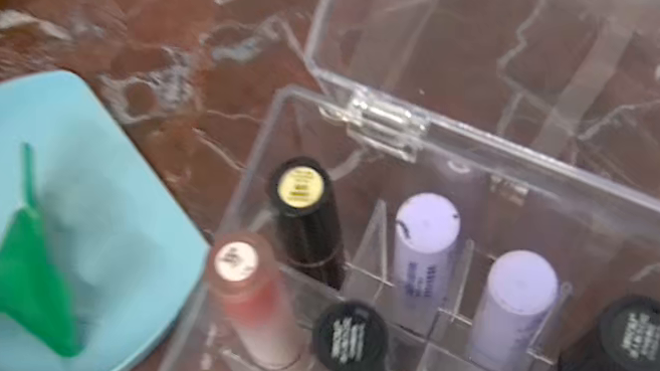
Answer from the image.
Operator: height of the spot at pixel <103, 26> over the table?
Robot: Roughly 0 cm.
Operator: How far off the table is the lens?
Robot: Roughly 25 cm.
